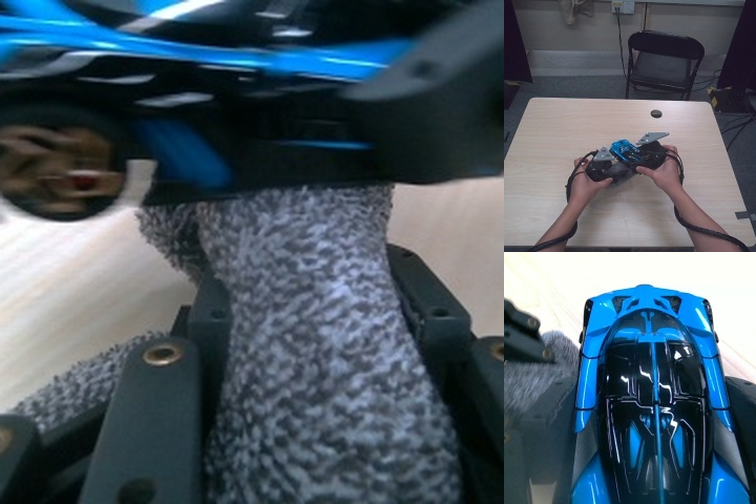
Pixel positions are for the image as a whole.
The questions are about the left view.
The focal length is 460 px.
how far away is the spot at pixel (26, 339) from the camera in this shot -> Estimated at 6 inches.
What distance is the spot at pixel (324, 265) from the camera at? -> It's 3 inches away.
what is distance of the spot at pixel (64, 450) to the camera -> Roughly 3 inches from the viewpoint.
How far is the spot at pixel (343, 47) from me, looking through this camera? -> About 3 inches from the camera.
